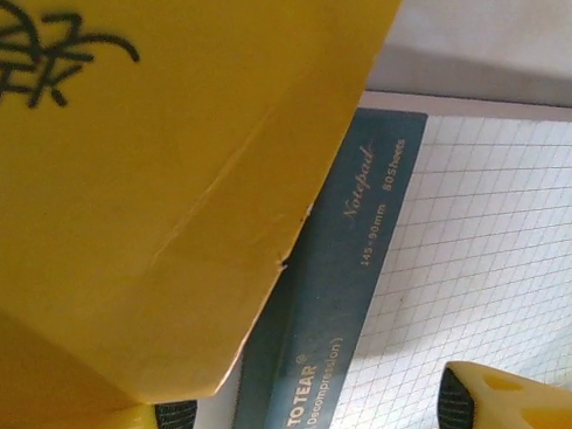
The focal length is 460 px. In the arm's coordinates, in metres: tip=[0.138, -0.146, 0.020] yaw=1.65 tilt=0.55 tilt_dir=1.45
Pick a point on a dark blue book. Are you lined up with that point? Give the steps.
Dark blue book: at (301, 344)
Going straight down, the gripper lands at: (314, 382)
Gap right in the picture ≈ -0.004 m
Gap up in the picture ≈ 0.014 m
Picture right, in the arm's axes = (cos(yaw), sin(yaw)) = (cos(1.65), sin(1.65)) = (-0.079, 0.997)
Picture up, in the arm's axes = (-sin(yaw), cos(yaw)) = (-0.997, -0.079)
Move = gap right × picture right + gap up × picture up = -0.004 × (-0.079, 0.997) + 0.014 × (-0.997, -0.079) = (-0.014, -0.005) m
Goal = tip + move = (0.138, -0.146) + (-0.014, -0.005) = (0.124, -0.151) m
Length of the move = √((-0.014)² + (-0.005)²) = 0.015 m
Lined up (within 0.02 m)? 0.015 < 0.02, so yes
